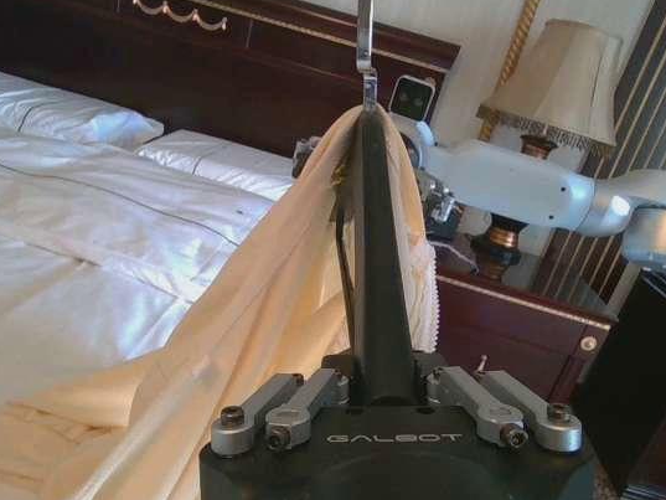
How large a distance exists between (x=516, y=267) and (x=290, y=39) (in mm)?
1112

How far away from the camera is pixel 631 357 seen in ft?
5.696

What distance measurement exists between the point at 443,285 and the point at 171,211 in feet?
2.525

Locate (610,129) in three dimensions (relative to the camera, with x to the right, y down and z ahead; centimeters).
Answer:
(82.4, -35.7, 140.9)

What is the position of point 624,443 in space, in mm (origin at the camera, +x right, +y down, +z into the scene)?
(1013, 673, 1642)

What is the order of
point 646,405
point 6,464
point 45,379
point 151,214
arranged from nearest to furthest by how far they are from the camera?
point 6,464 → point 45,379 → point 151,214 → point 646,405

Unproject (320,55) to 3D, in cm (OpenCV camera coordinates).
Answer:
(-4.3, -68.9, 172.9)

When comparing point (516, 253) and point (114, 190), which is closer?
point (114, 190)

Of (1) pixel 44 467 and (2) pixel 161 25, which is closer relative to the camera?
(1) pixel 44 467

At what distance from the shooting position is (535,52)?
1.458 m

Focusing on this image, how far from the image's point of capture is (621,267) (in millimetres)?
1839

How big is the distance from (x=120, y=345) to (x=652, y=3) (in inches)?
73.06

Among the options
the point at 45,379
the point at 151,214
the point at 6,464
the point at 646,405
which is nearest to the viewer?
the point at 6,464

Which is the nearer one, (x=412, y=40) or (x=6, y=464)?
(x=6, y=464)

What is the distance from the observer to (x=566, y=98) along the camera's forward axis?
1372mm

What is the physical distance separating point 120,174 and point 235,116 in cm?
80.4

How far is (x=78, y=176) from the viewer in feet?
3.455

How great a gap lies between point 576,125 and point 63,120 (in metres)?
1.546

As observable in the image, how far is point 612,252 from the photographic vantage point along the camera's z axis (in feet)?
5.984

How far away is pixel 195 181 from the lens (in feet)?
4.005

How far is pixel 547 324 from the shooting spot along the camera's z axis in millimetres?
1398

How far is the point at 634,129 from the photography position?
5.488ft

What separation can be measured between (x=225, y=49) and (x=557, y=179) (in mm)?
1486
